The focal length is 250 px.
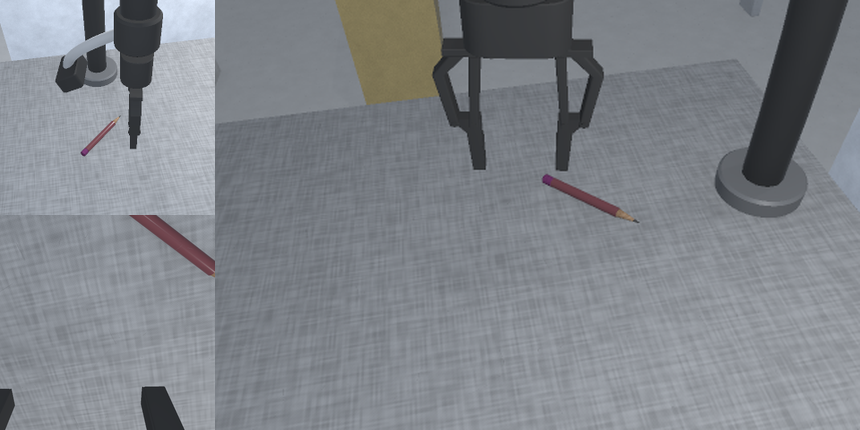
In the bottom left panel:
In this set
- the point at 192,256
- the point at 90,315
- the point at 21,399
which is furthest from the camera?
the point at 21,399

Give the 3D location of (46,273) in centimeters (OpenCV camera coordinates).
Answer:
(-4.7, -3.8, 19.3)

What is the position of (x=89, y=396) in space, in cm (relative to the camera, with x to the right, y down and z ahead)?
(-1.7, 7.2, 24.4)

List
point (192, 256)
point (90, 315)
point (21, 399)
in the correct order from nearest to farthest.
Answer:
point (192, 256) → point (90, 315) → point (21, 399)

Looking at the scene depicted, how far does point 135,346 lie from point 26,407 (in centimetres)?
12.7

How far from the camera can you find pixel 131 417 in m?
0.255

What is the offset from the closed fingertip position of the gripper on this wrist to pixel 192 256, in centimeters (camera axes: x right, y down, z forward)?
(7.3, -8.0, 6.5)

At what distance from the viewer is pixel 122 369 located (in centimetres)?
23.1

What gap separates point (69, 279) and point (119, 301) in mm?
43

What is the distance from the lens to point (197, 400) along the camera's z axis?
0.247m

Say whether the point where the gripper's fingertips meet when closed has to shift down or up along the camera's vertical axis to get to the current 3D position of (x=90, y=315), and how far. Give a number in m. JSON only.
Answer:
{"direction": "up", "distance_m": 0.039}

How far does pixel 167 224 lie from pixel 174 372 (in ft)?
0.423

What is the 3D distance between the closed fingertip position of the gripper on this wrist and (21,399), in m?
0.154

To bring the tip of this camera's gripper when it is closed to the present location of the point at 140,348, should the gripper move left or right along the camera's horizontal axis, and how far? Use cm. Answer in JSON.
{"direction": "right", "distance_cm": 4.3}

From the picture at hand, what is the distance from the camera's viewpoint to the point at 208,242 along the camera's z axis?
0.186 metres

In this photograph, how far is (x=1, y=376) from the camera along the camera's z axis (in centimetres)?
23.3

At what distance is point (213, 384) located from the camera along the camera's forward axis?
239 mm

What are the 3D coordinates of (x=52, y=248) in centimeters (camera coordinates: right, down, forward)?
(-4.1, -5.5, 18.5)

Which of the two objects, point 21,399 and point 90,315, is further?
point 21,399

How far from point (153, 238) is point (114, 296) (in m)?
0.052

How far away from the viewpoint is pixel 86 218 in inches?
6.95

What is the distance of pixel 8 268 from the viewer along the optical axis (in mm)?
190

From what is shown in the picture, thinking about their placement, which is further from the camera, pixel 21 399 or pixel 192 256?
pixel 21 399

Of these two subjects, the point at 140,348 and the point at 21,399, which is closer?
the point at 140,348

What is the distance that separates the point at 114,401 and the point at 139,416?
0.103 ft

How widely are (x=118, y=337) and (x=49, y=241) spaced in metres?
0.095

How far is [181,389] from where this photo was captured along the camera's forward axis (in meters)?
0.241
